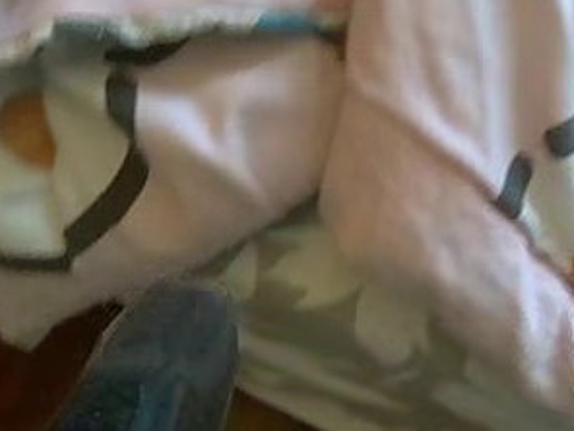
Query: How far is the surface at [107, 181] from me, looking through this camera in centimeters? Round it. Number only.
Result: 28
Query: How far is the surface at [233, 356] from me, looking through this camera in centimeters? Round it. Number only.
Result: 10
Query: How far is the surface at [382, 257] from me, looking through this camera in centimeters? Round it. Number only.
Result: 27
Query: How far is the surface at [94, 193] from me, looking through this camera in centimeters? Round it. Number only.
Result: 28
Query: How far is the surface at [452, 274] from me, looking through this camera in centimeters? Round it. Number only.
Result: 26
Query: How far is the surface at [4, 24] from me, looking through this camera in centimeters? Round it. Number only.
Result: 28
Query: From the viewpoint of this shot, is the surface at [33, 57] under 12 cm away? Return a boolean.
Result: False
